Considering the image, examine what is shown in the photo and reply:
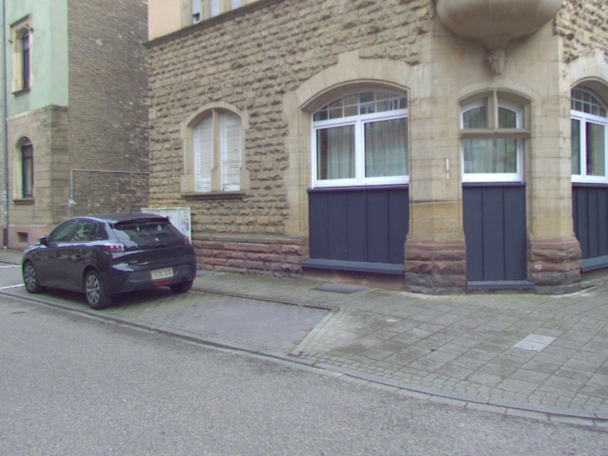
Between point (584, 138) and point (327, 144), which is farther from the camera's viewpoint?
point (327, 144)

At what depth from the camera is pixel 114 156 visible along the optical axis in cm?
1848

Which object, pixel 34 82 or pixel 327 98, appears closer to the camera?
pixel 327 98

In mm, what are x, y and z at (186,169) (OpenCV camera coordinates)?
(-2692, -1306, 12306)

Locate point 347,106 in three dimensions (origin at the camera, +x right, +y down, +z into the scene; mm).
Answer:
(808, -2156, 9640)

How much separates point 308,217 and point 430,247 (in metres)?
2.68

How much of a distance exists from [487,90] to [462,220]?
1.98 meters

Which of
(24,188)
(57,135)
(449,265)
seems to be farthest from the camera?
(24,188)

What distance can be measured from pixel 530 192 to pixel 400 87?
2.62m

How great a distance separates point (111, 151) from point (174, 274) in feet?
36.8

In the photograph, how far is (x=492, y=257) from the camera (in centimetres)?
822

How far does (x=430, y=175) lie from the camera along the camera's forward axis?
8073 mm

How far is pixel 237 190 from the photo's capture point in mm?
11375

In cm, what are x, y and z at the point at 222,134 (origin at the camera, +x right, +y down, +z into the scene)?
(-177, -200, 1164)

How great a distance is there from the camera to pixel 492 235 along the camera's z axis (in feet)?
27.0

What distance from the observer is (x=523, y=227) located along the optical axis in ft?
26.7

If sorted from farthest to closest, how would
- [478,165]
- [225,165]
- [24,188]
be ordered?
1. [24,188]
2. [225,165]
3. [478,165]

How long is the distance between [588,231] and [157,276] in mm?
7200

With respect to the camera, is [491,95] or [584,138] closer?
[491,95]

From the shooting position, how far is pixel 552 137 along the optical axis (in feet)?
26.2

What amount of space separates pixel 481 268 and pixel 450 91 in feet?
8.89

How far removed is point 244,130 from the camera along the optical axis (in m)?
10.9

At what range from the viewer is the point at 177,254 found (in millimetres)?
8745
